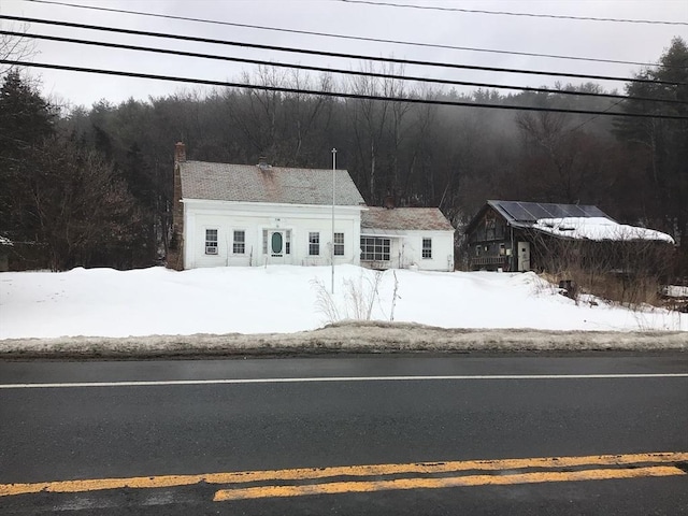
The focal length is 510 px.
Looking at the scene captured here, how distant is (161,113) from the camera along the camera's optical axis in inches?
2857

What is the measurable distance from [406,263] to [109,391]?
30.7 meters

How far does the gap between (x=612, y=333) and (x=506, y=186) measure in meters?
64.7

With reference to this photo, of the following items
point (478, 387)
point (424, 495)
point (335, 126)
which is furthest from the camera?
point (335, 126)

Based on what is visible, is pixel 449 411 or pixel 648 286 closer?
pixel 449 411

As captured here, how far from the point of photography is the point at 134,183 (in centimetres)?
5803

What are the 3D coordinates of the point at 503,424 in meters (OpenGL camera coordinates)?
(1.63, -1.69, -5.19)

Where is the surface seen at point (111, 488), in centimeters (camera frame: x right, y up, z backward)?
(-167, -165, -364)

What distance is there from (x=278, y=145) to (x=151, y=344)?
5789 cm

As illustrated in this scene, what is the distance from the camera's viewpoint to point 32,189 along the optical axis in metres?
32.9

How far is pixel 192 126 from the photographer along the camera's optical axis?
73000 millimetres

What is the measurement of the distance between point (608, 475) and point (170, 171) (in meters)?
69.7

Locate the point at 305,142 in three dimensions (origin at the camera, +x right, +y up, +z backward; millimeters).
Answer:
(-5162, 15632, -68875)

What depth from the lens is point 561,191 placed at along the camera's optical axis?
210 ft

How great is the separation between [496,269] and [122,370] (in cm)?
4108

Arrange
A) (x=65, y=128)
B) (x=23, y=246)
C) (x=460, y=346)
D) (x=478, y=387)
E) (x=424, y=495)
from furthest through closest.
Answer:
(x=65, y=128) > (x=23, y=246) > (x=460, y=346) > (x=478, y=387) > (x=424, y=495)

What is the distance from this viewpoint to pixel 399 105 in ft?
223

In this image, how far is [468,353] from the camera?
9.30m

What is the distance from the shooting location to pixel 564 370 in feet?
25.9

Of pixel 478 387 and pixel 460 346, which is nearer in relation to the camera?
pixel 478 387

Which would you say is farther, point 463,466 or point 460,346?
point 460,346

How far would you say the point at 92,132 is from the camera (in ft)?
197

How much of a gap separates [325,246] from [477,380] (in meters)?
25.3
